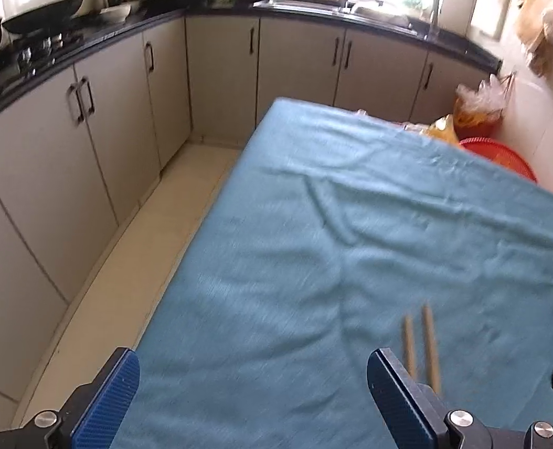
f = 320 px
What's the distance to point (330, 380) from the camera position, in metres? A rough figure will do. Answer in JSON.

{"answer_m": 0.22}

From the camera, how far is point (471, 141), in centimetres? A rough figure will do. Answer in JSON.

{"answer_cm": 88}

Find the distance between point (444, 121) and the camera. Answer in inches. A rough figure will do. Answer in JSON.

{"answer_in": 30}

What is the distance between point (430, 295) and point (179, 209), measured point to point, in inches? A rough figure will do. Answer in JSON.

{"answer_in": 49}

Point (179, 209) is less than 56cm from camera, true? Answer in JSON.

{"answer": false}

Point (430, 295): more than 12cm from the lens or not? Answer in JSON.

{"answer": true}

